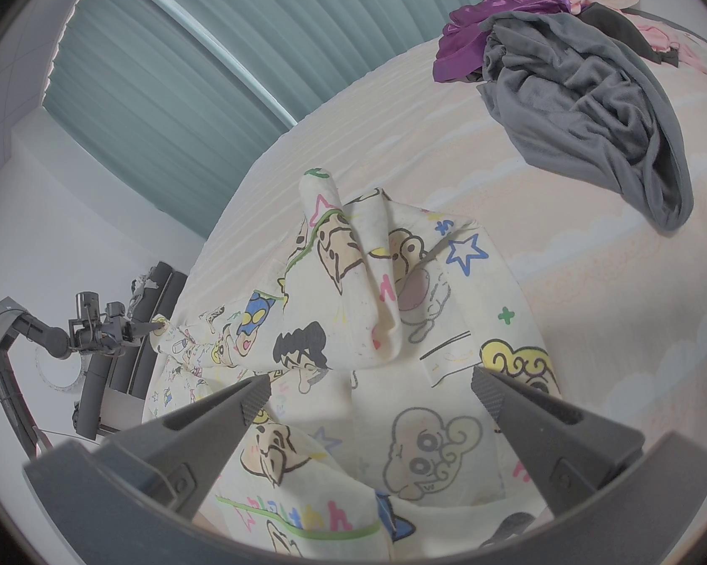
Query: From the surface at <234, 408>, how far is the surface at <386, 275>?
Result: Approx. 8 centimetres
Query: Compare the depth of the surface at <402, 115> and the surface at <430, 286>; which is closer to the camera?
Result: The surface at <430, 286>
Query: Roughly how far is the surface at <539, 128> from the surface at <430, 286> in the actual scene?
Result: Approx. 14 centimetres
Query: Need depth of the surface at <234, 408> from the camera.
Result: Approx. 7 centimetres
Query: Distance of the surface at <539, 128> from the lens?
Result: Approx. 9 centimetres
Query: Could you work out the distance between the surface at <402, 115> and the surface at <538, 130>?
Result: Approx. 23 centimetres
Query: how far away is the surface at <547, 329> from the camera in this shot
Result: Approx. 7 centimetres
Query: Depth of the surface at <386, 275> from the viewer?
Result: Approx. 10 centimetres
